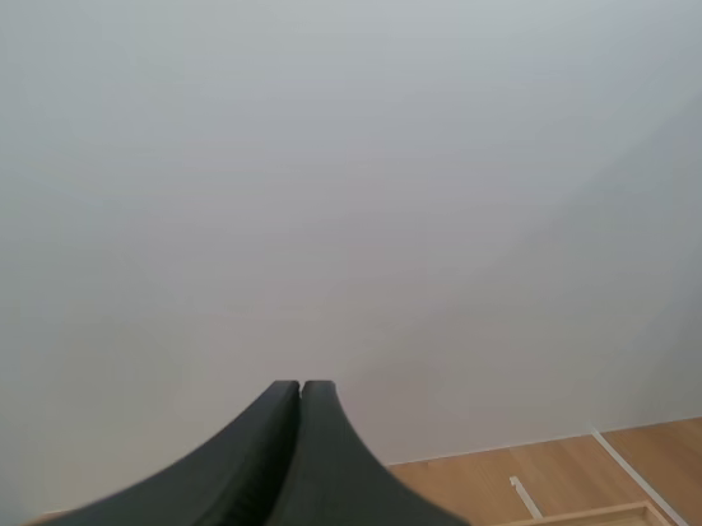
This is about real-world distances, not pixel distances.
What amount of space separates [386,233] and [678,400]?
556 mm

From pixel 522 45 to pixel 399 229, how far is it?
24.0cm

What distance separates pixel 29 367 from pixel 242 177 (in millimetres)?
336

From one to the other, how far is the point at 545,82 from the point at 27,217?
1.884ft

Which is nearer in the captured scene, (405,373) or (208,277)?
(208,277)

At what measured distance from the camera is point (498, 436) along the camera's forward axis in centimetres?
72.5

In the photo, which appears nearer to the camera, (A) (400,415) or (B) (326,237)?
(B) (326,237)

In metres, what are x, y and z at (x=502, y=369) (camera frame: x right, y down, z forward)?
(0.210, 0.149, 0.685)

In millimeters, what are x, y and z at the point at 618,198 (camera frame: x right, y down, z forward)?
(335, -81, 620)

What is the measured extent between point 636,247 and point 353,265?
1.239ft

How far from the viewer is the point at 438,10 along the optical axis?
50.9 centimetres

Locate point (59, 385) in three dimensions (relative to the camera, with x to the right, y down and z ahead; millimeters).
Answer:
(-348, 146, 586)

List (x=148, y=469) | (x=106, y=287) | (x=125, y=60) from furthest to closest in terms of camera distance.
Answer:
(x=148, y=469)
(x=106, y=287)
(x=125, y=60)

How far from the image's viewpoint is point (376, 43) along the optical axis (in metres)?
0.511

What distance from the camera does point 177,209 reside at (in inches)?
21.10

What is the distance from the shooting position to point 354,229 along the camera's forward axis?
0.577 m

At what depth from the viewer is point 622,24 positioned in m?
0.546

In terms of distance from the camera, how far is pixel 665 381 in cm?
74.2

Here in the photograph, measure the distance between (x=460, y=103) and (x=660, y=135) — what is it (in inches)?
10.32

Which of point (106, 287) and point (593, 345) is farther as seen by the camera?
point (593, 345)

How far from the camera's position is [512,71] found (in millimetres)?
544

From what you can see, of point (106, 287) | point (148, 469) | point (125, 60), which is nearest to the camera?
point (125, 60)

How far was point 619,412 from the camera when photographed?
747 mm
